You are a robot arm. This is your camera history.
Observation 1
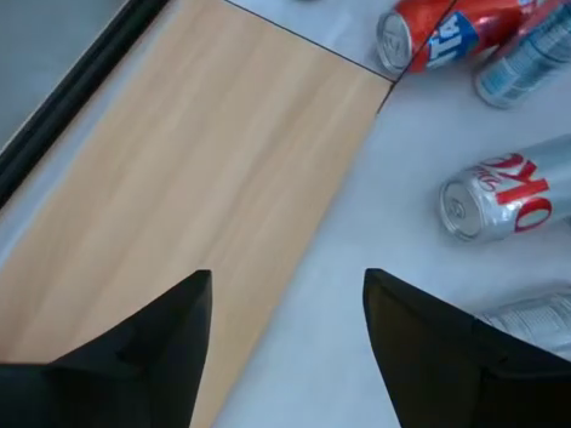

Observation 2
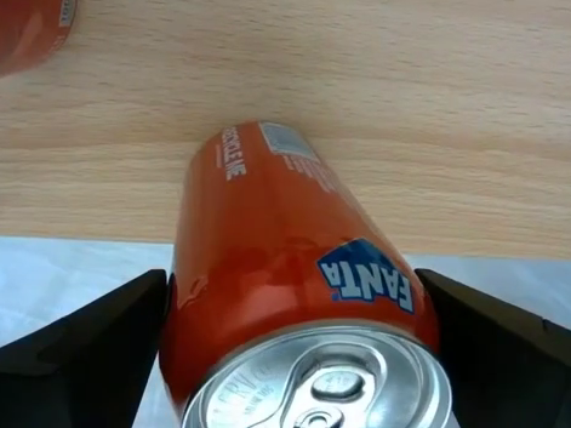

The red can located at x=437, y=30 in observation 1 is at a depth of 33.7 cm.
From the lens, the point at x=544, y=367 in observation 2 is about 6.6 cm away.
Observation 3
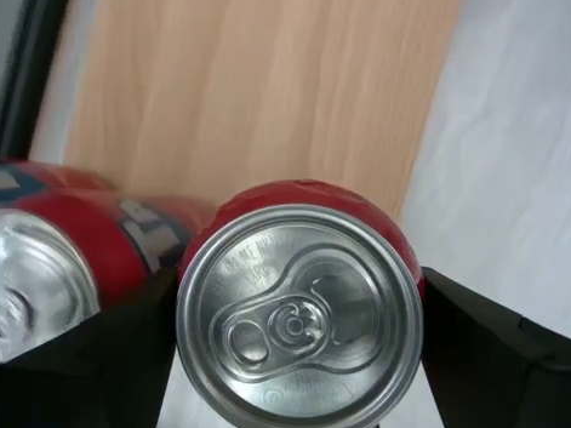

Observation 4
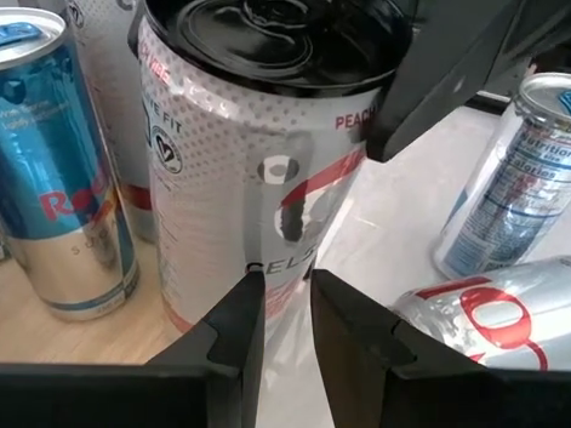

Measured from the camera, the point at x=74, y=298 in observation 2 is 24.5 cm away.
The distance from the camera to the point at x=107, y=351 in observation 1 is 5.9 cm.
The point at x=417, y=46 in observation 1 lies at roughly 34.0 cm from the camera.
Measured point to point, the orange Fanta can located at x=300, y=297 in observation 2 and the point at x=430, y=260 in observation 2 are 23.5 cm apart.
